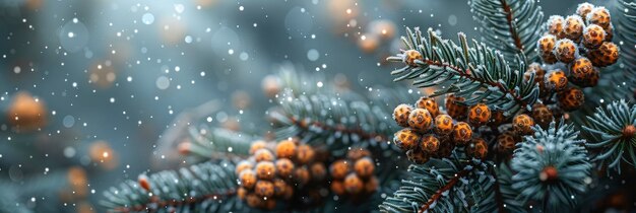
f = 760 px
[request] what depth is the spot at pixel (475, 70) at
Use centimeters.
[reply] 53.3 centimetres
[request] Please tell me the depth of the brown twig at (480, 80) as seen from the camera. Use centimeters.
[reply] 54.1 centimetres
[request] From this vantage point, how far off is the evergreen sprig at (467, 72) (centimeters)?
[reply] 54.0 centimetres
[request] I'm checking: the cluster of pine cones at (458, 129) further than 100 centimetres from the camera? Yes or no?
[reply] no
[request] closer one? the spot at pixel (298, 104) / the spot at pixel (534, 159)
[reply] the spot at pixel (534, 159)
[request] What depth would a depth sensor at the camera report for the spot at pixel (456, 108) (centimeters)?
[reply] 56.4 centimetres
